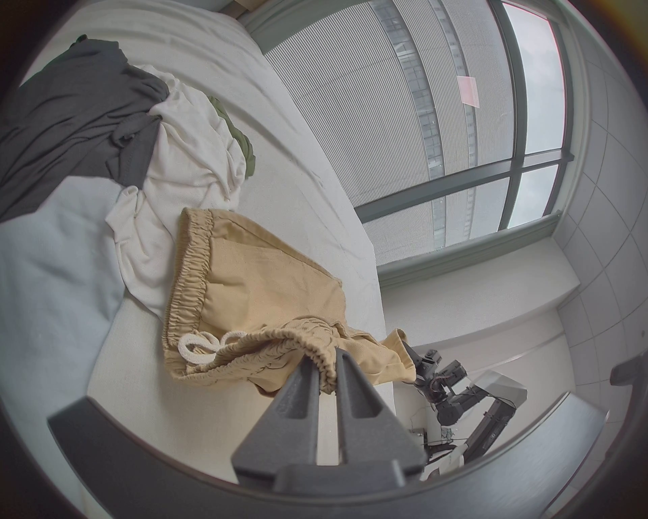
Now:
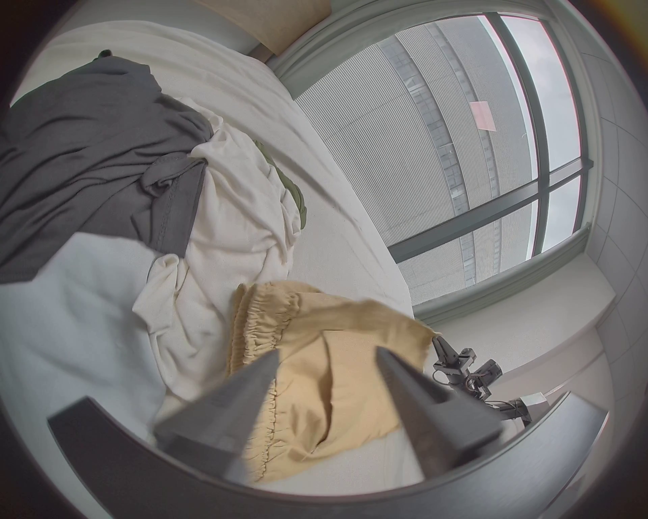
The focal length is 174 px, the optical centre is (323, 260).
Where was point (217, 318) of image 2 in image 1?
[166, 235]
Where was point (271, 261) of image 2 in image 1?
[211, 194]
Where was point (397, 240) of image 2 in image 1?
[367, 200]
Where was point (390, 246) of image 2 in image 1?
[359, 206]
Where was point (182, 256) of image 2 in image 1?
[141, 188]
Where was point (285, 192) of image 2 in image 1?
[232, 141]
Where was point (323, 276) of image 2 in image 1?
[271, 218]
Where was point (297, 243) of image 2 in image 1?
[244, 186]
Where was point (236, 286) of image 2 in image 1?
[180, 211]
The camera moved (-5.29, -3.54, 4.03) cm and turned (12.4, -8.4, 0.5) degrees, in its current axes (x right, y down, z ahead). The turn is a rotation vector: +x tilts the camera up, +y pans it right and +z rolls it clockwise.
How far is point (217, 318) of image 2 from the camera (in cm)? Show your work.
In image 1: (166, 235)
Lens distortion: too large to triangulate
Estimated depth ≈ 11.6 cm
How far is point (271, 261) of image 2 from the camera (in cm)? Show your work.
In image 1: (211, 194)
Lens distortion: too large to triangulate
Estimated depth ≈ 16.3 cm
